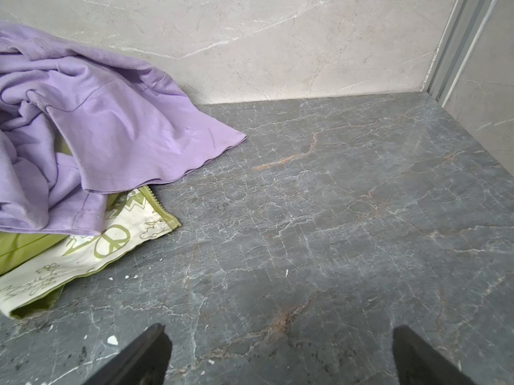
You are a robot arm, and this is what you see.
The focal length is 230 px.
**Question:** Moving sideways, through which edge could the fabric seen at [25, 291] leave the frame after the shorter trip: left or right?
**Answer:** left

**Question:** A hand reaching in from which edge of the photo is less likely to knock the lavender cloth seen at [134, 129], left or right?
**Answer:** right

